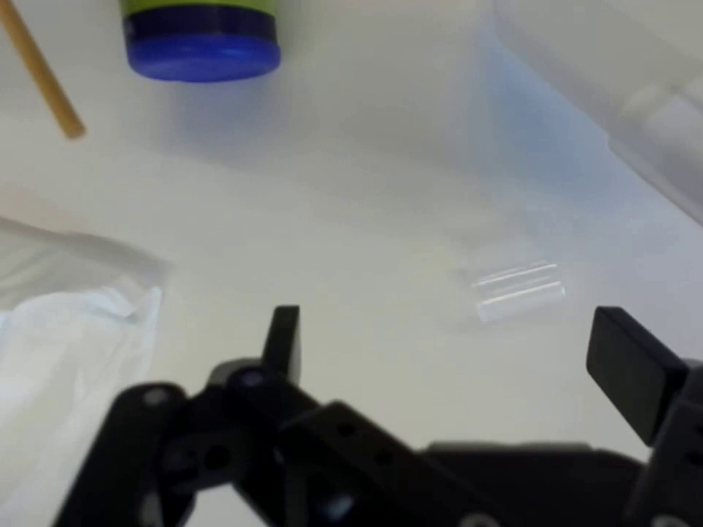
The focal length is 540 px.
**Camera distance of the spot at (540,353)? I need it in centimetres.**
Roughly 22.2 centimetres

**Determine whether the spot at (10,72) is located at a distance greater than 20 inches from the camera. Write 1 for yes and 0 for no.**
0

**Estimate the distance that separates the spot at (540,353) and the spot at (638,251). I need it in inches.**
Roughly 2.2 inches

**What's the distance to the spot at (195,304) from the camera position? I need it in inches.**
Roughly 8.7 inches

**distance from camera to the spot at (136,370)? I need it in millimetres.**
Roughly 223 millimetres

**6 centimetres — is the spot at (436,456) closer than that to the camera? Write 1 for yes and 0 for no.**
0

